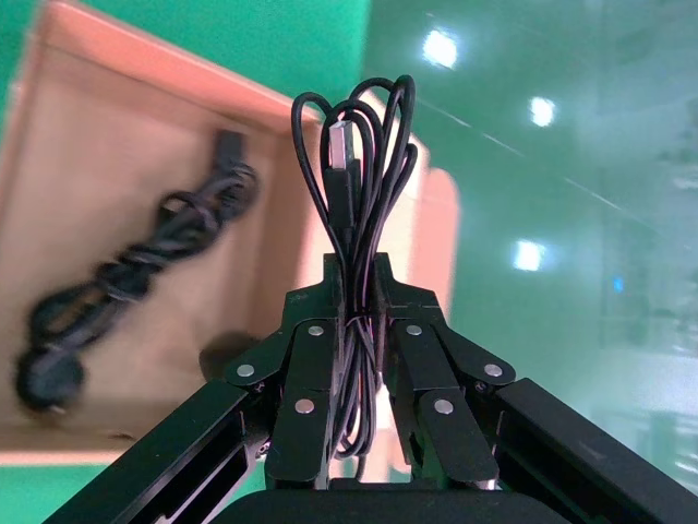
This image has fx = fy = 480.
How far is point (15, 344) away from point (223, 403)? Report lengths in mm. Tell me briefly. Looks like 239 mm.
Which is the far one, point (668, 276) or point (402, 209)? Answer in a sentence. Point (668, 276) lies farther out.
Please estimate how far point (668, 276) lies from point (402, 209). Report lengths in mm. Tell me briefly. About 1786 mm apart.
How far does point (275, 27) sit from point (358, 337)? Report lengths in mm. Tell me briefly. Roughly 328 mm in a straight line.
What's the depth to point (275, 27)? Report lengths in mm. Tell me briefly. Around 386 mm.
